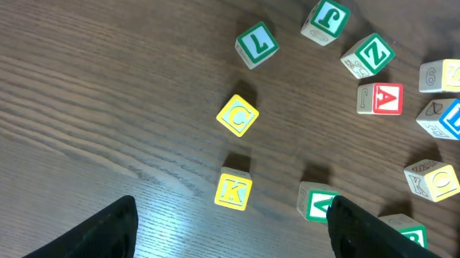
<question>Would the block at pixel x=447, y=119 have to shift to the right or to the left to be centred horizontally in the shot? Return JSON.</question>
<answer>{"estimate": "left"}</answer>
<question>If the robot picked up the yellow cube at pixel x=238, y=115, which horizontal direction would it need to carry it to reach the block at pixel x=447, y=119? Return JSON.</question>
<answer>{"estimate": "right"}</answer>
